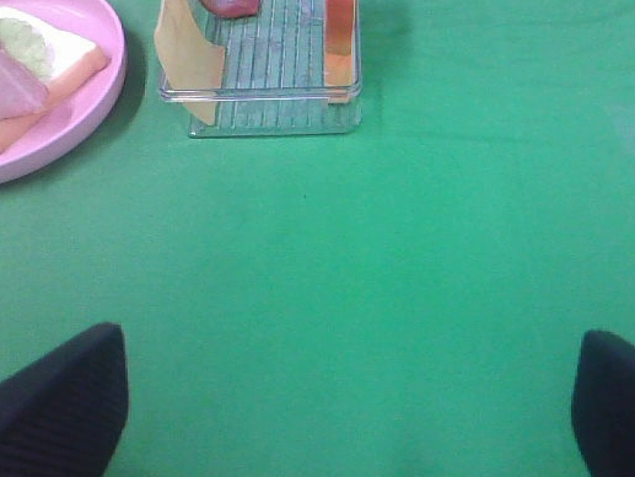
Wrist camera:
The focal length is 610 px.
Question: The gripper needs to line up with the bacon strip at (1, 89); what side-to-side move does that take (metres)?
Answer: Close to 0.23 m left.

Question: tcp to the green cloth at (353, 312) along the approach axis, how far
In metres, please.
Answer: Close to 0.21 m.

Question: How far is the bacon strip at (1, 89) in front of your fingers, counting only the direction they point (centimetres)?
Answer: Looks like 32 cm.

